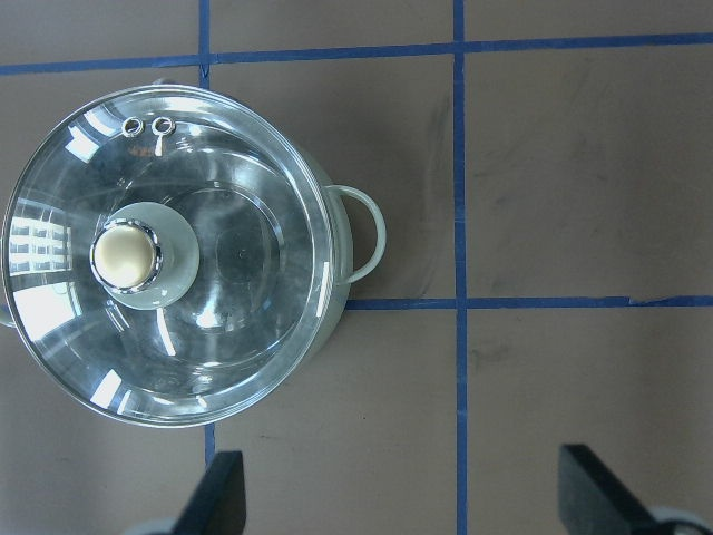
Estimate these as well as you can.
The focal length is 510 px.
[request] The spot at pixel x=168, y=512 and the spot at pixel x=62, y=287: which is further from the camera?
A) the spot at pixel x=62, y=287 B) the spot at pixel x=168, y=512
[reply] B
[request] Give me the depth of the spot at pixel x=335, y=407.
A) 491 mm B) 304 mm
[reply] A
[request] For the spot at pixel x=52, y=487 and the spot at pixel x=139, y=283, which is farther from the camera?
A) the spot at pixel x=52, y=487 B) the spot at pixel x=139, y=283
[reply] A
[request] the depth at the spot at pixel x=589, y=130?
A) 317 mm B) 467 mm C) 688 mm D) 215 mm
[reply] B
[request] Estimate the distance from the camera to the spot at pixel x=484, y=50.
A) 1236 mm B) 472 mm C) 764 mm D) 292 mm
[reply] B
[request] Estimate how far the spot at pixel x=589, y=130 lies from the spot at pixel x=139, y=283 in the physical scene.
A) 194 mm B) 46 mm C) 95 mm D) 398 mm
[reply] D
